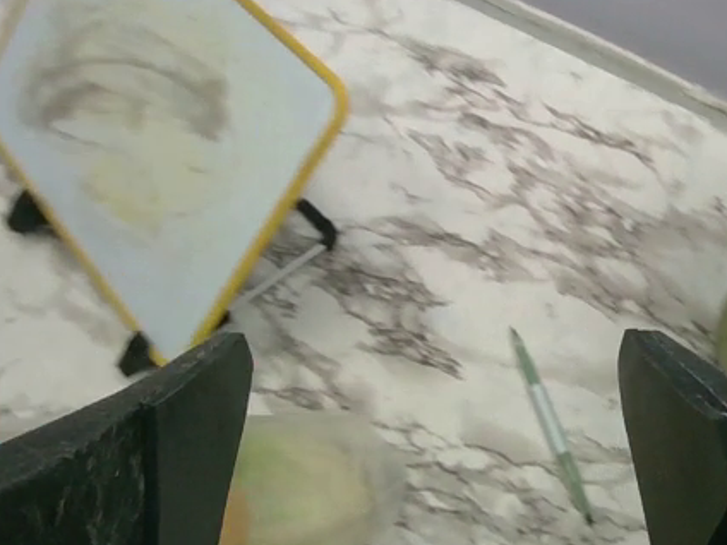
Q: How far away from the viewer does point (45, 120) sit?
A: 55 centimetres
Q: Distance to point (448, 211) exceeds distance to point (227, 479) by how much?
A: 43 centimetres
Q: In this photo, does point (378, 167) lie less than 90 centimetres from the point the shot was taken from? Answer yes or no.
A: yes
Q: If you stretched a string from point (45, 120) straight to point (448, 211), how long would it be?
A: 29 centimetres
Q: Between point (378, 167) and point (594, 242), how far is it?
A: 18 centimetres
